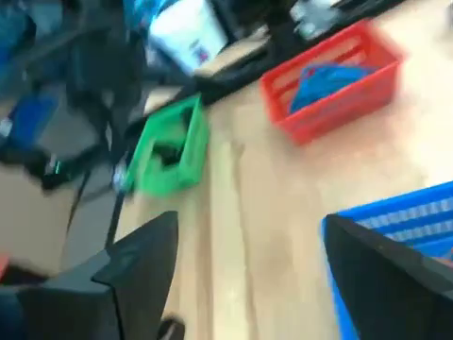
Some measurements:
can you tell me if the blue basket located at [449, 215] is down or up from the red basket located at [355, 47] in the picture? down
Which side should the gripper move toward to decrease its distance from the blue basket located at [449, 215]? right
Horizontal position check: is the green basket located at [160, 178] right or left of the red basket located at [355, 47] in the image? left
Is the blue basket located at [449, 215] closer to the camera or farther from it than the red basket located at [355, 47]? closer
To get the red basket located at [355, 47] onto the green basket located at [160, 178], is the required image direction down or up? down
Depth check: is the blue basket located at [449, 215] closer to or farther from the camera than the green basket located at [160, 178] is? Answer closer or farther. closer
